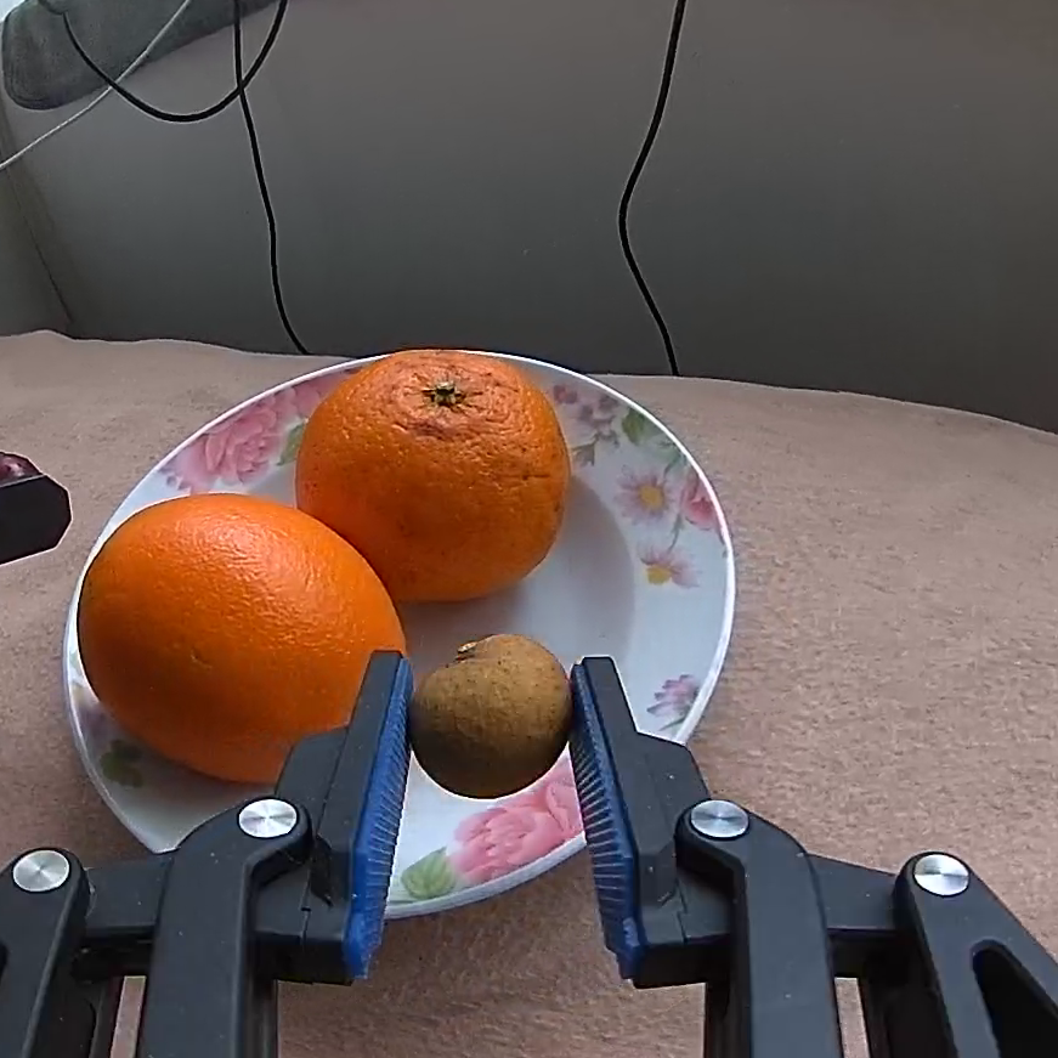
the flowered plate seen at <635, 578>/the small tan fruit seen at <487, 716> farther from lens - The flowered plate
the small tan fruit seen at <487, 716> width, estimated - 2.6 cm
